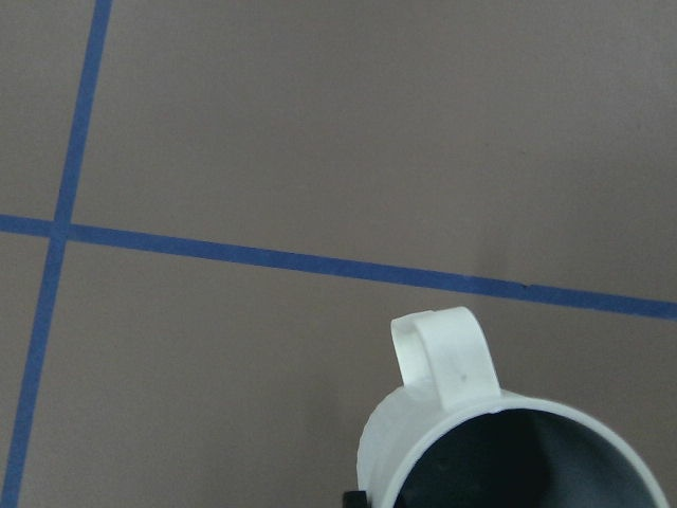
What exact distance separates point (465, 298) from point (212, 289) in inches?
5.61

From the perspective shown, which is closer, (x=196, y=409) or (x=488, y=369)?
(x=488, y=369)

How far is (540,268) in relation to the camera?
0.275m

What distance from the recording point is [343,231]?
0.279 metres

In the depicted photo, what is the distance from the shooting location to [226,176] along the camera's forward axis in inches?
11.16

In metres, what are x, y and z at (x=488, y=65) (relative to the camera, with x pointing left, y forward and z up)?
(-0.087, 0.286, 0.112)

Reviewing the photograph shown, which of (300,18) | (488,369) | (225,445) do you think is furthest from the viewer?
(300,18)

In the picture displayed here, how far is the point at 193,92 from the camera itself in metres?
0.289

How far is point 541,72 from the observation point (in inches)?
11.23

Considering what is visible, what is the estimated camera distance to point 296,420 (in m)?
0.270

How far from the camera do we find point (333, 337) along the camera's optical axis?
0.274 metres

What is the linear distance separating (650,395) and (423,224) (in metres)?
0.154

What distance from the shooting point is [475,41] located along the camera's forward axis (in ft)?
0.944

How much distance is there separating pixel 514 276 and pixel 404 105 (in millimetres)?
116

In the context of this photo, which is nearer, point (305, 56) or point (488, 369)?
point (488, 369)

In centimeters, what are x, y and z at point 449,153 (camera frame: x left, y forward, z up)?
(-6.3, 28.2, 5.9)

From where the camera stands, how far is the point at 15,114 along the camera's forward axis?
0.289 m

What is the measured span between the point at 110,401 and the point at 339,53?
0.237 m

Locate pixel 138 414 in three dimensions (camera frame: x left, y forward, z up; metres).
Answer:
(0.111, 0.272, -0.087)

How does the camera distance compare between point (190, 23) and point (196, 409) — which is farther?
point (190, 23)

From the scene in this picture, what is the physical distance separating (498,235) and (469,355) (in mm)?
132

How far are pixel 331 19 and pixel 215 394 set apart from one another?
226 mm

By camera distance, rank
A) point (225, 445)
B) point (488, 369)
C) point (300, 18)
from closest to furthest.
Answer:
point (488, 369) → point (225, 445) → point (300, 18)
